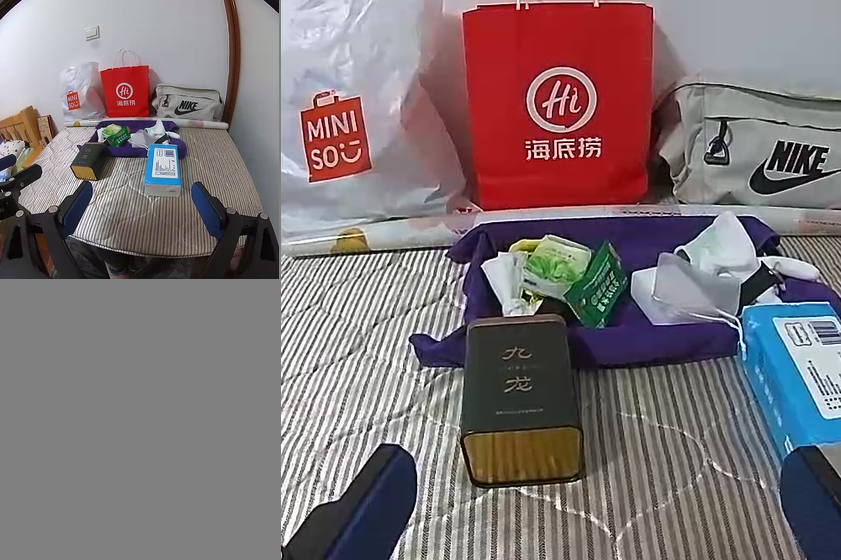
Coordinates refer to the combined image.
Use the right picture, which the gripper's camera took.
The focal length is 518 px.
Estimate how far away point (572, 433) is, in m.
0.327
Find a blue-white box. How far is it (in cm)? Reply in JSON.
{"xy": [821, 388], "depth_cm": 35.3}
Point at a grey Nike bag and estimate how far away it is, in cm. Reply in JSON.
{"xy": [775, 147], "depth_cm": 62.9}
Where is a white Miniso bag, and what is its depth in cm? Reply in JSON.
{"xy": [348, 115], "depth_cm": 50.7}
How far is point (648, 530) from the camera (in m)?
0.327
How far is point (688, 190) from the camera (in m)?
0.677
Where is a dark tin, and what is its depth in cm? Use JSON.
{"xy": [521, 395], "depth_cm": 34.0}
